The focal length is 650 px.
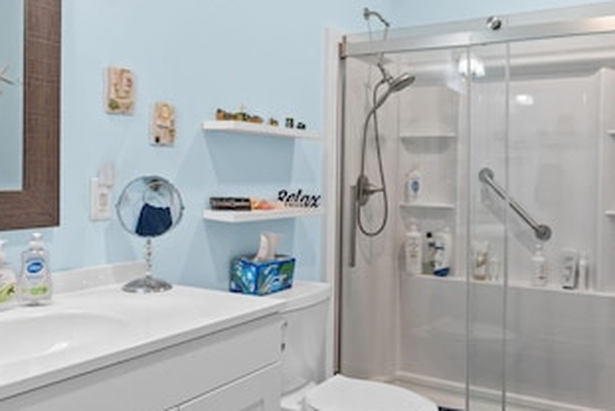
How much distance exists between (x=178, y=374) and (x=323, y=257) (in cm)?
159

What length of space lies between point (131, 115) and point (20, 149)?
375 millimetres

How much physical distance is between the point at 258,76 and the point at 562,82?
1222 mm

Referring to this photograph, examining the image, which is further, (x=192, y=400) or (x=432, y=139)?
(x=432, y=139)

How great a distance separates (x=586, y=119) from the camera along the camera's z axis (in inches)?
103

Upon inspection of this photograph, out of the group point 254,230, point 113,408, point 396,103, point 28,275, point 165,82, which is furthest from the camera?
point 396,103

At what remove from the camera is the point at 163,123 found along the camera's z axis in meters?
2.05

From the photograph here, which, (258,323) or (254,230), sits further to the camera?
(254,230)

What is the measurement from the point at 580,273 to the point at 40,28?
2259mm

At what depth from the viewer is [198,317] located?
1537mm

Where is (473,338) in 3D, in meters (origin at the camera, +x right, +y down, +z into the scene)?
(0.72, 0.58, 2.85)

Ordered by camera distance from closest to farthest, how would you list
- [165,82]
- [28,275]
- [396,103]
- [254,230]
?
[28,275] → [165,82] → [254,230] → [396,103]

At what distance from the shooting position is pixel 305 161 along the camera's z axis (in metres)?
2.81

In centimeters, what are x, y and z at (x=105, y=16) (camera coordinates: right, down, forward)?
(-58, -55, 188)

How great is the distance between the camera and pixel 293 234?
2750mm

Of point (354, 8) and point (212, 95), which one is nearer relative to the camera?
point (212, 95)

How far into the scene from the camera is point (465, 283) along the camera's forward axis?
286 cm

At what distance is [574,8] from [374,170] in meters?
1.08

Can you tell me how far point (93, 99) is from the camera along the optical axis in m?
1.85

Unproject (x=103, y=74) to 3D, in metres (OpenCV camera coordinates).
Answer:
(-0.58, -0.38, 1.87)

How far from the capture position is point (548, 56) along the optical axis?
2.58 m

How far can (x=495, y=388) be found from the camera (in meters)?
2.80

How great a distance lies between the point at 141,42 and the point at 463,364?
6.23 feet
